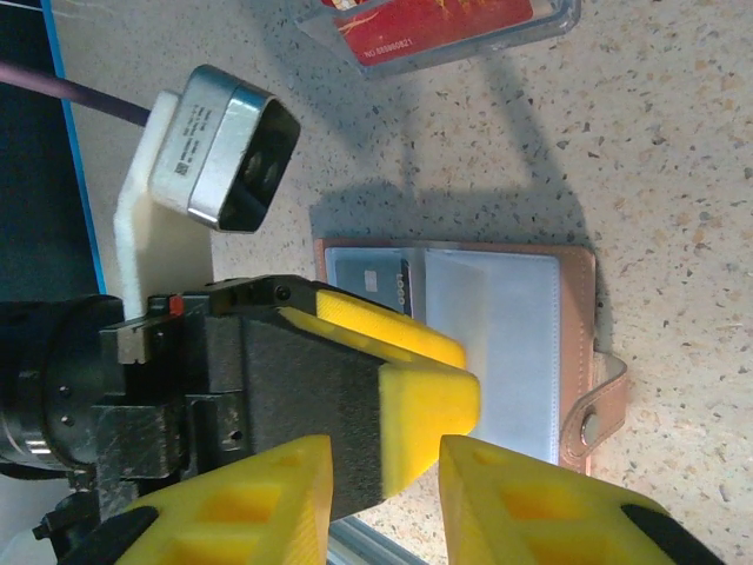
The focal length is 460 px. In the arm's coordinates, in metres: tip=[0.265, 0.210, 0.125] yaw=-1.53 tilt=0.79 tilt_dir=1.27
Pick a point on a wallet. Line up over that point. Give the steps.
Wallet: pixel (515, 303)
Spot straight below the gripper: (587, 333)
Gap right in the image ≈ -0.028 m
Gap up in the image ≈ 0.007 m
Image right, in the arm's axes = (cos(yaw), sin(yaw)) = (cos(-1.53), sin(-1.53)) = (0.041, -0.999)
Image up, in the arm's axes = (-sin(yaw), cos(yaw)) = (0.999, 0.041)
Move = gap right * image right + gap up * image up = -0.028 * (0.041, -0.999) + 0.007 * (0.999, 0.041) = (0.006, 0.028) m
Goal = tip + move = (0.265, 0.210) + (0.006, 0.028) = (0.271, 0.238) m
Distance to move = sqrt(0.006^2 + 0.028^2) = 0.029 m
Lined up before the move (within 0.02 m)? 0.029 >= 0.02, so no
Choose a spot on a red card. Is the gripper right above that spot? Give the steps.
Red card: pixel (401, 28)
Spot straight below the gripper: (587, 333)
Gap right in the image ≈ -0.078 m
Gap up in the image ≈ 0.116 m
Image right, in the arm's axes = (cos(yaw), sin(yaw)) = (cos(-1.53), sin(-1.53)) = (0.041, -0.999)
Image up, in the arm's axes = (-sin(yaw), cos(yaw)) = (0.999, 0.041)
Move = gap right * image right + gap up * image up = -0.078 * (0.041, -0.999) + 0.116 * (0.999, 0.041) = (0.113, 0.083) m
Goal = tip + move = (0.265, 0.210) + (0.113, 0.083) = (0.378, 0.293) m
Distance to move = sqrt(0.113^2 + 0.083^2) = 0.140 m
Lined up (within 0.02 m)? 0.140 >= 0.02, so no
